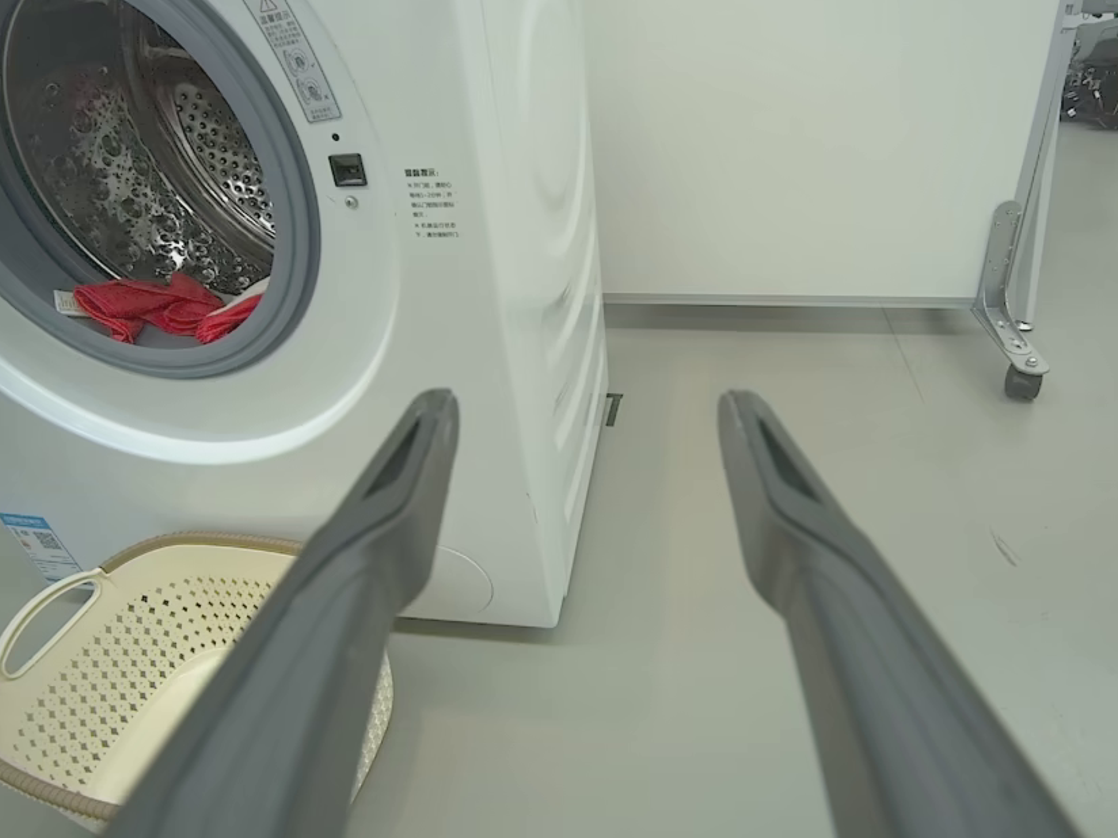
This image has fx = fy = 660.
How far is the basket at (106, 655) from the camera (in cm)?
53.1
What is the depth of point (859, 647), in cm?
6.8
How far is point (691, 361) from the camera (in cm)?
109.3
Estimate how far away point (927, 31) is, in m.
0.84
